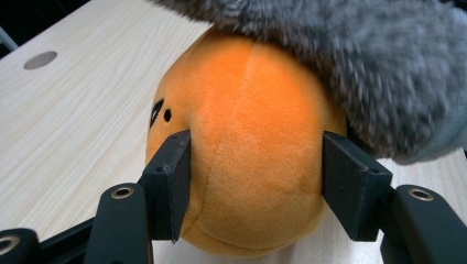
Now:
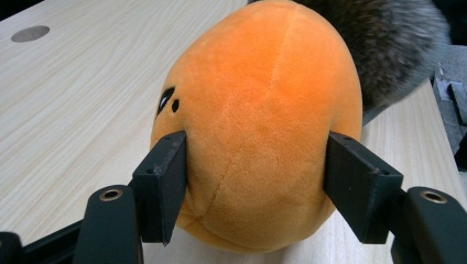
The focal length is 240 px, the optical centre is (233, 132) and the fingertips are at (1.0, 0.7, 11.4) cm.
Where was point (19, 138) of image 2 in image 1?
[33, 162]
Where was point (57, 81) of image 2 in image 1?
[65, 104]
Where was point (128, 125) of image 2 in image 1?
[131, 142]
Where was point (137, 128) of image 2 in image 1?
[139, 144]
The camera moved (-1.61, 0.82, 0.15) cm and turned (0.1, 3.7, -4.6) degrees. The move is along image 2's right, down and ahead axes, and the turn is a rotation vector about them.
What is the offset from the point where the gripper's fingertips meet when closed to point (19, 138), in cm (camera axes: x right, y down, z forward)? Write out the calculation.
Same point in image 1: (33, 162)
Lens distortion: small
With the camera's turn undone = (33, 162) rotated by (-0.1, -3.7, 4.6) degrees = (3, 146)
Shift in x = 3 - 19 = -16 px
Pixels from centre = 3 - 233 = -230 px
Depth = (focal length * move right - pixels from centre * move ahead) / shift = (240 * (-1.61) - (-230) * 0.15) / (-16) = (-386.4 - (-34.5)) / (-16) = -351.9 / (-16) = 22.0 cm
Right of the camera ≈ -19.9 cm
Down from the camera ≈ 0.5 cm
Offset = (right, down, depth) - fingertips = (-19.9, 0.5, 22.0) - (1.0, 0.7, 11.4) = (-20.9, -0.2, 10.6) cm
Between the fingers? no
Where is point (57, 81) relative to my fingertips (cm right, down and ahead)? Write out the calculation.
Same point in image 1: (65, 104)
Lens distortion: small
With the camera's turn undone = (65, 104) rotated by (-0.1, -3.7, 4.6) degrees = (44, 88)
Shift in x = 44 - 57 = -13 px
Pixels from centre = 44 - 233 = -189 px
Depth = (focal length * move right - pixels from centre * move ahead) / shift = (240 * (-1.61) - (-189) * 0.15) / (-13) = (-386.4 - (-28.35)) / (-13) = -358.05 / (-13) = 27.5 cm
Right of the camera ≈ -20.4 cm
Down from the camera ≈ -5.8 cm
Offset = (right, down, depth) - fingertips = (-20.4, -5.8, 27.5) - (1.0, 0.7, 11.4) = (-21.4, -6.5, 16.1) cm
Between the fingers? no
